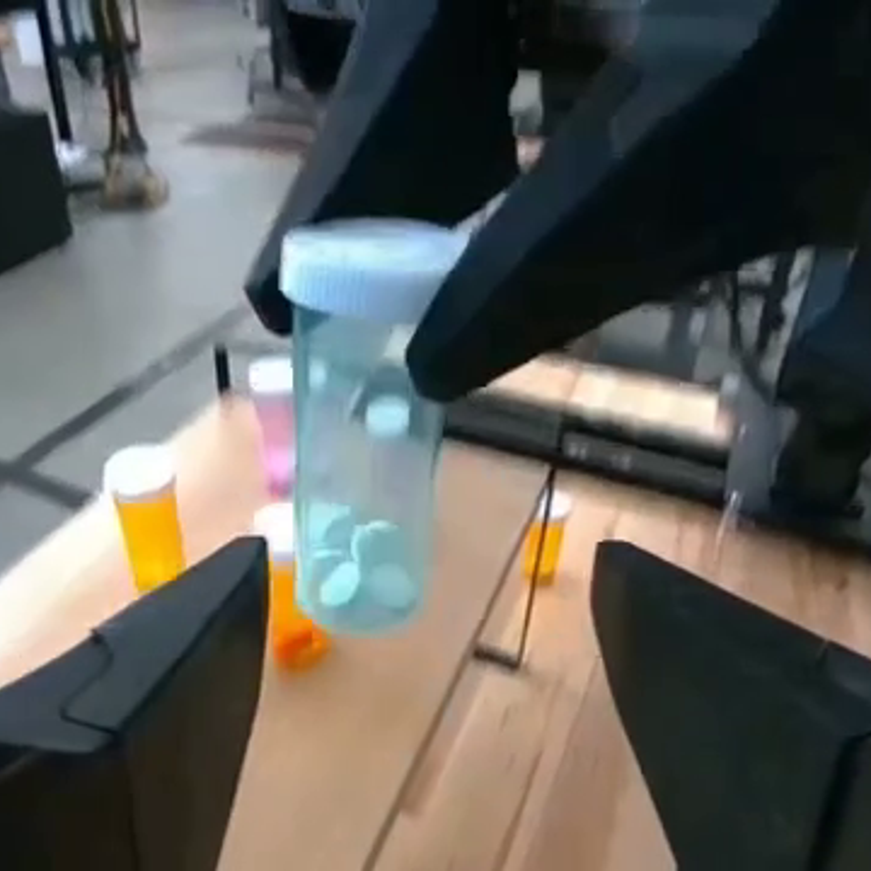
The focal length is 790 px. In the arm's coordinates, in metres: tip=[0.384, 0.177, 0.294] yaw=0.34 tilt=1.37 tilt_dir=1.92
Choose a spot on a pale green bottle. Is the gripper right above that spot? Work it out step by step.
Pale green bottle: pixel (366, 463)
Spot straight below the gripper: below the image
Error right in the image ≈ -0.011 m
Error up in the image ≈ 0.013 m
Image right, in the arm's axes = (cos(yaw), sin(yaw)) = (cos(0.34), sin(0.34)) = (0.943, 0.333)
Image up, in the arm's axes = (-sin(yaw), cos(yaw)) = (-0.333, 0.943)
Move = error right · image right + error up · image up = -0.011 · (0.943, 0.333) + 0.013 · (-0.333, 0.943) = (-0.015, 0.009) m
Goal = tip + move = (0.384, 0.177) + (-0.015, 0.009) = (0.369, 0.186) m
Length of the move = √((-0.015)² + 0.009²) = 0.017 m
Lined up (within 0.02 m)? 0.017 < 0.02, so yes
